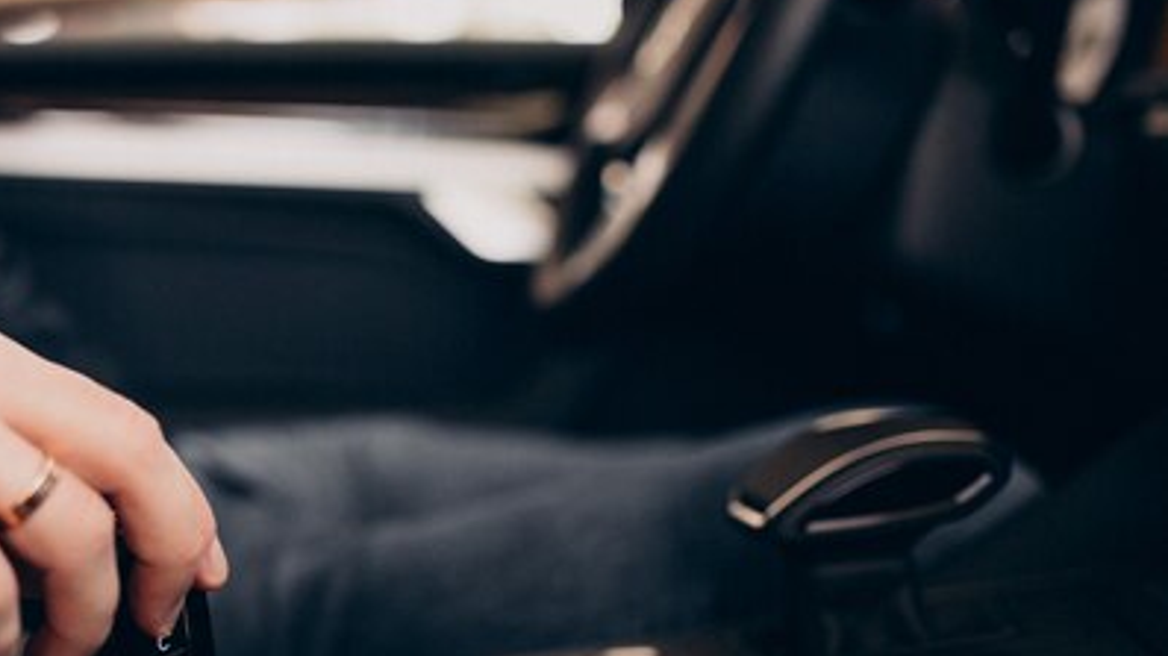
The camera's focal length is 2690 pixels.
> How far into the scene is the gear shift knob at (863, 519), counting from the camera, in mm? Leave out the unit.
817
